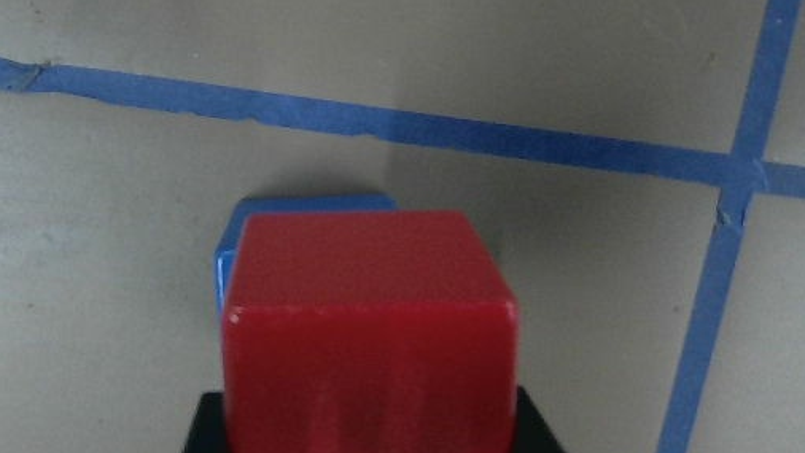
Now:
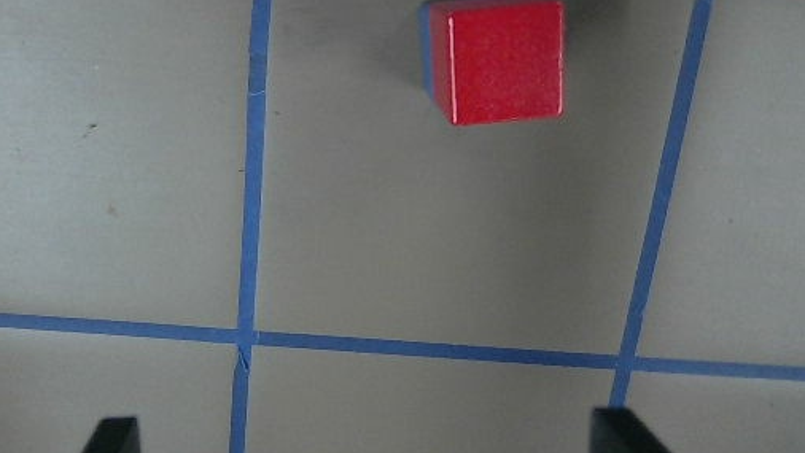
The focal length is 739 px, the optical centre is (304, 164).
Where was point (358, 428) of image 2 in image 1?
out of view
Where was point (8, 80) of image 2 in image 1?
out of view
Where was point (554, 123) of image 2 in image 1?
hidden
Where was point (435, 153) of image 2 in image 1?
hidden
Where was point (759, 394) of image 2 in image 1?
out of view
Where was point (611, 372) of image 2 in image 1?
out of view
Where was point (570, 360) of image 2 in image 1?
out of view
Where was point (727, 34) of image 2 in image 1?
[769, 286]
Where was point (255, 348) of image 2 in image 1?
out of view
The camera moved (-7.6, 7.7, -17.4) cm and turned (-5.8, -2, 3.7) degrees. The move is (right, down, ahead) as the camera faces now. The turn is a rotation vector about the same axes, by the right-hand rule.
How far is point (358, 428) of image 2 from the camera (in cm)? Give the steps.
Match in image 1: out of view, so can't triangulate
Depth ≈ 48.2 cm
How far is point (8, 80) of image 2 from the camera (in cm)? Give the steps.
Match in image 1: out of view, so can't triangulate
Depth ≈ 41.9 cm
